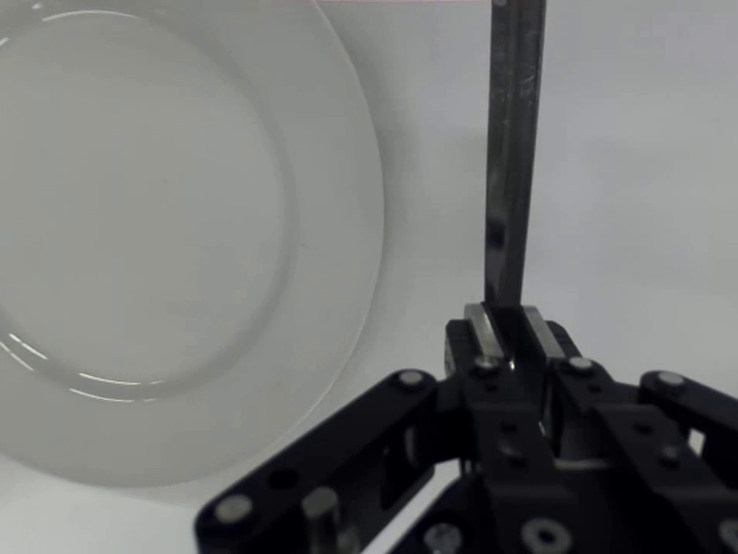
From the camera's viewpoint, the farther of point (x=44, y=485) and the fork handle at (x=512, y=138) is point (x=44, y=485).
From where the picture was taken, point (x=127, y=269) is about 250 mm away.
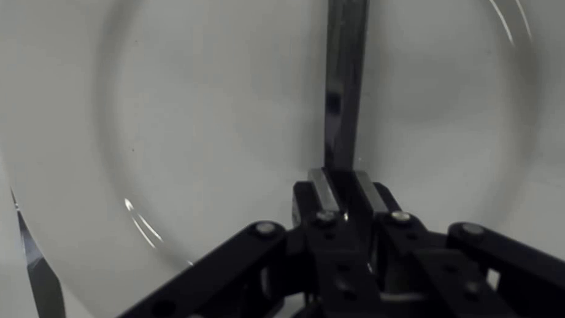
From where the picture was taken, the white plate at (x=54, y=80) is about 174 mm away.
